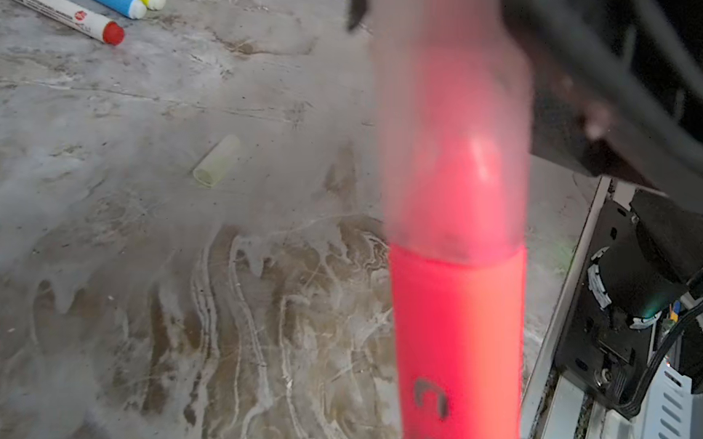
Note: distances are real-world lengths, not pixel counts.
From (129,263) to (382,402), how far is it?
16.1 cm

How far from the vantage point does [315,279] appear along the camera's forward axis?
337mm

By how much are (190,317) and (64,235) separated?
0.080m

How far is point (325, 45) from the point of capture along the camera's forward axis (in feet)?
1.561

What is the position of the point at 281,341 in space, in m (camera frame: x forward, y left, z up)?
(0.309, 0.036, -0.066)

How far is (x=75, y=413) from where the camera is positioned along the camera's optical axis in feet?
0.888

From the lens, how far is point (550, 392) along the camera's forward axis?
1.089 feet

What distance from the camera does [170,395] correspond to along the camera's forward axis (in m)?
0.282

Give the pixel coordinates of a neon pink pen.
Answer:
[456,379]

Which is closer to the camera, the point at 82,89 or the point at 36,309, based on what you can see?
the point at 36,309

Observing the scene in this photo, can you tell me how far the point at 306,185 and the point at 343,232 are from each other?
0.044 m

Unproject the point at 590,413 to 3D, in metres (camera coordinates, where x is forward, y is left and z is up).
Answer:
(0.328, -0.170, -0.131)

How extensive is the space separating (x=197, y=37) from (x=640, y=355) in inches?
16.92

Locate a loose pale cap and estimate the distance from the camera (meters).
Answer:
(216, 161), 0.368 meters

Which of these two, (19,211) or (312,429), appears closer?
(312,429)

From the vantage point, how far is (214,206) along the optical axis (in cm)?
34.9

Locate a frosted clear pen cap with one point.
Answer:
(443, 39)

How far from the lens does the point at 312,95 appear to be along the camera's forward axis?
432mm

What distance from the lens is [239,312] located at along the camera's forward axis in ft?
1.029

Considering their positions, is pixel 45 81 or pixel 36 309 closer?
pixel 36 309
